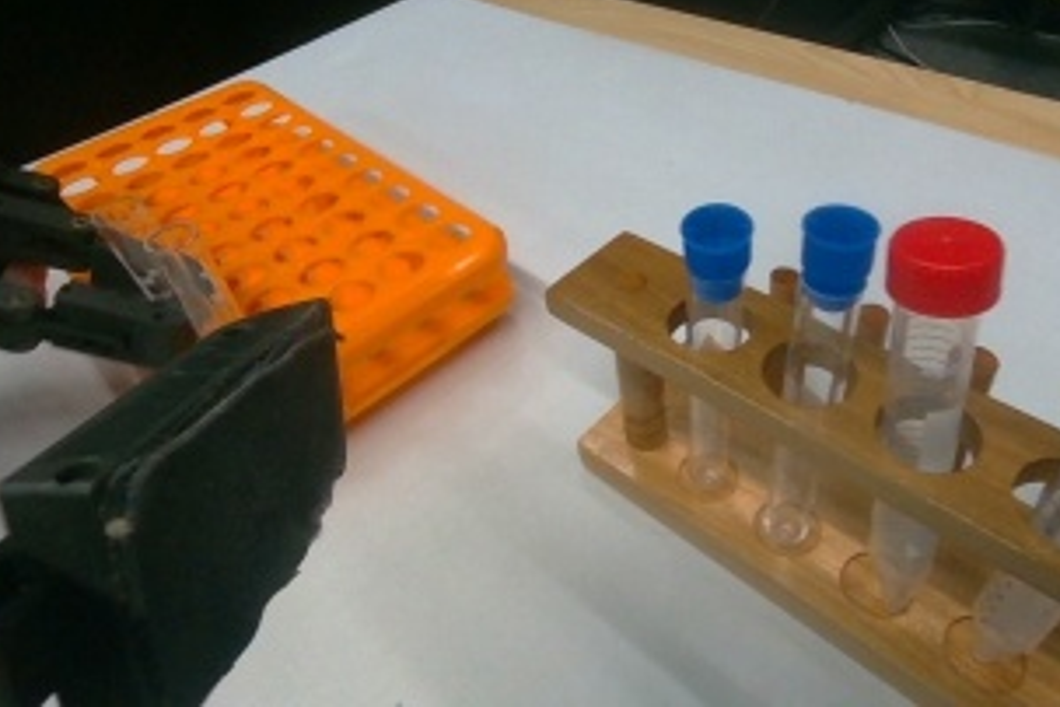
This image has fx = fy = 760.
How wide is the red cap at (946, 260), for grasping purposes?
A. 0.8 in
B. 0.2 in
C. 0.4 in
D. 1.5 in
A. 0.8 in
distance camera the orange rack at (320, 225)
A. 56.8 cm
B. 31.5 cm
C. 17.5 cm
B. 31.5 cm
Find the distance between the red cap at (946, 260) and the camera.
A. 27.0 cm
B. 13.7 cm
B. 13.7 cm
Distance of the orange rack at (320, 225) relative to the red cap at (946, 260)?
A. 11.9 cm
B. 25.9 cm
B. 25.9 cm
